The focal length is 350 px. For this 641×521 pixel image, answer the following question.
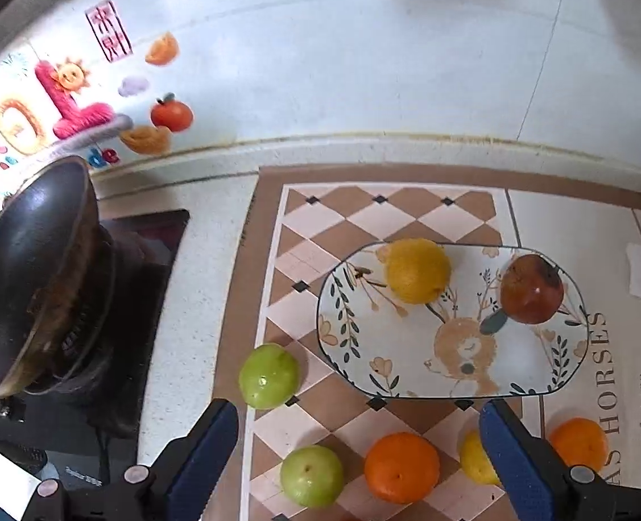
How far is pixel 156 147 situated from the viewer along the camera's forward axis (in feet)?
1.485

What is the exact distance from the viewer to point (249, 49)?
32.4 cm

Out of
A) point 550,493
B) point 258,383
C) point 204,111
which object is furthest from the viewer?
point 204,111

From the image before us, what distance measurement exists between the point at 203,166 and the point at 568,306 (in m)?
0.494

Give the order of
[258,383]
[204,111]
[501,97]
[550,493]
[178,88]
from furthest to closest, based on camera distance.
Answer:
1. [204,111]
2. [178,88]
3. [501,97]
4. [258,383]
5. [550,493]

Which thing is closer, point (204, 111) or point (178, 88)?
point (178, 88)

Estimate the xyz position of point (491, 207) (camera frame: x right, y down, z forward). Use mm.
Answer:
(210, -71, 395)

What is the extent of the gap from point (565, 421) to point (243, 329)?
13.74 inches

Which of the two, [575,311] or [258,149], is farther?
[258,149]

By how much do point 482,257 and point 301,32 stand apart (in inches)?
11.96

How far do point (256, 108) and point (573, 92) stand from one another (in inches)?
15.12

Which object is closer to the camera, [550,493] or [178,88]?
[550,493]

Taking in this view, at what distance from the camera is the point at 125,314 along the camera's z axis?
15.27 inches

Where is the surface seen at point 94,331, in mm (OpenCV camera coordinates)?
(-255, 69, 326)

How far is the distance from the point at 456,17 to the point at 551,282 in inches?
10.84

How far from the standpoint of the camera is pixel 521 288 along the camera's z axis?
27.4cm

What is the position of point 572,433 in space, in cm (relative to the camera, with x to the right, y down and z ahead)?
(21.8, 14.5, 21.7)

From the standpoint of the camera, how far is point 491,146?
1.292 ft

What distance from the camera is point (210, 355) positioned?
35.0 centimetres

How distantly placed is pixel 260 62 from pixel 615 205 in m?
0.512

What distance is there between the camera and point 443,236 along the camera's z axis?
0.382m

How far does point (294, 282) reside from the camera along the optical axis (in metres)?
0.379

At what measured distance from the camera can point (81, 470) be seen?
29.3cm
